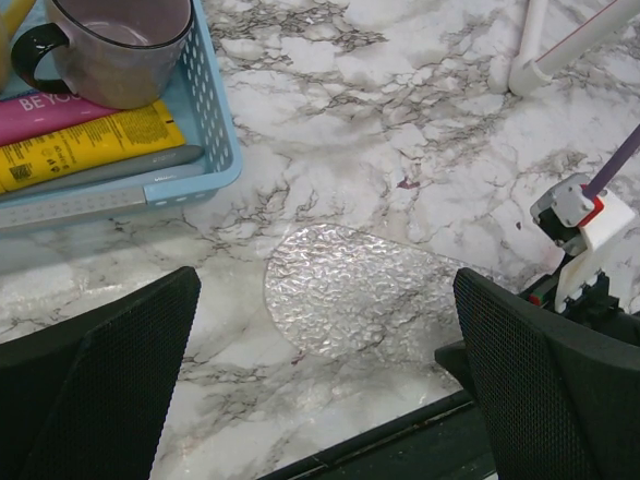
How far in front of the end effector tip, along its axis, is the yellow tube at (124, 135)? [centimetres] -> 18.1 centimetres.
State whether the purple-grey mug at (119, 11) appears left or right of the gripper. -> Left.
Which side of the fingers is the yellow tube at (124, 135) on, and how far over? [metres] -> Left: 0.163 metres.
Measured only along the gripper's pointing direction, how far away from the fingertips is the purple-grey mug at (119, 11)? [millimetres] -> 262 millimetres.
